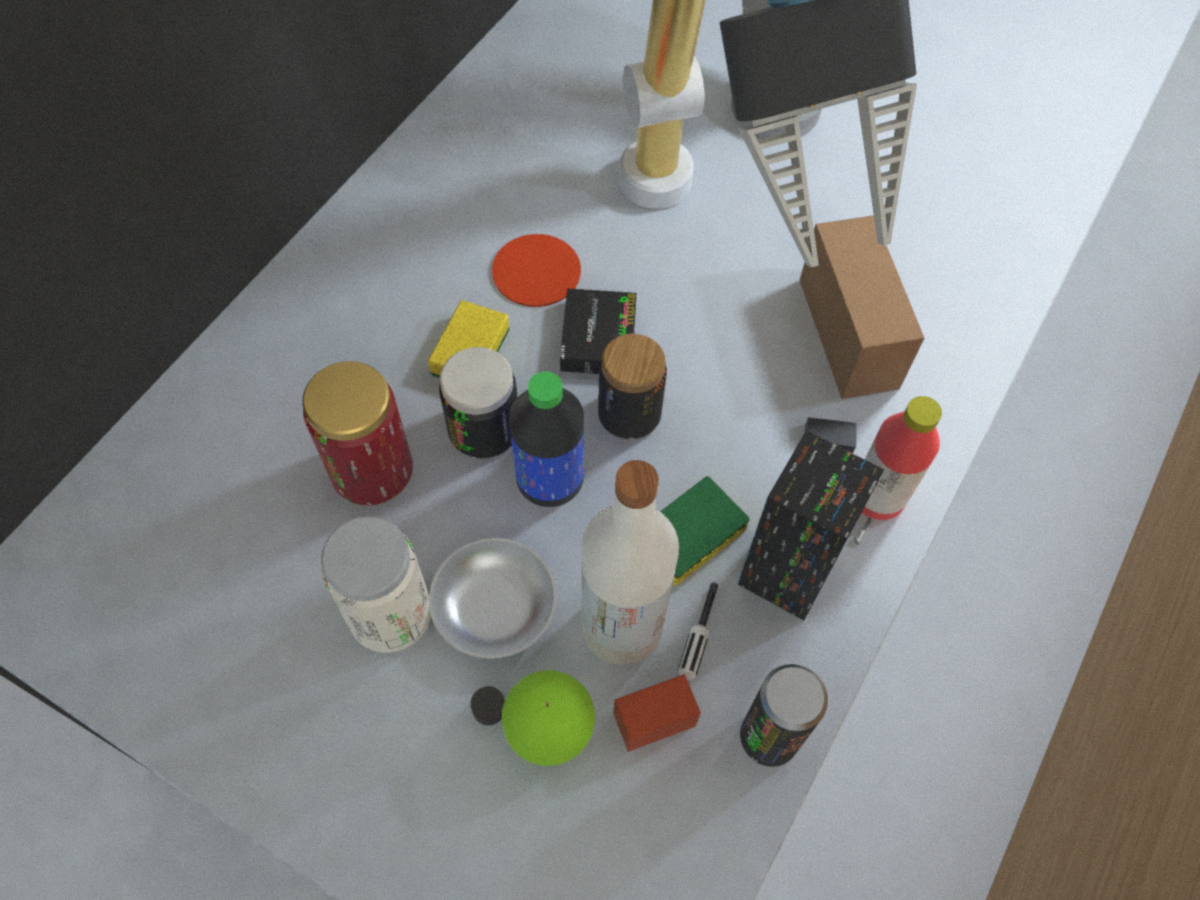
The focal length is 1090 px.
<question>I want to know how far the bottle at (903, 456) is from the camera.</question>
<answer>~97.1 cm</answer>
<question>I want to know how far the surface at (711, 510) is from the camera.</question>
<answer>~104.9 cm</answer>
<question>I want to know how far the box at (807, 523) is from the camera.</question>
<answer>~87.3 cm</answer>
